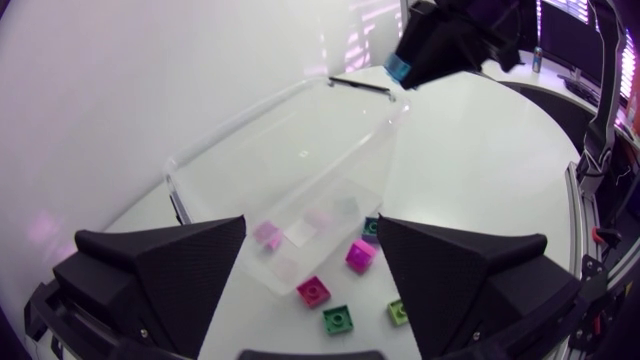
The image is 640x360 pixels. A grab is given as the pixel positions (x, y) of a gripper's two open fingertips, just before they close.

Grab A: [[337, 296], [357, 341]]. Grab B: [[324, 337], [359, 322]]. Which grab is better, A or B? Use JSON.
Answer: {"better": "B", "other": "blocked"}

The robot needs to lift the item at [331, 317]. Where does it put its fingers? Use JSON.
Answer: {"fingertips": [[316, 331], [361, 311]]}

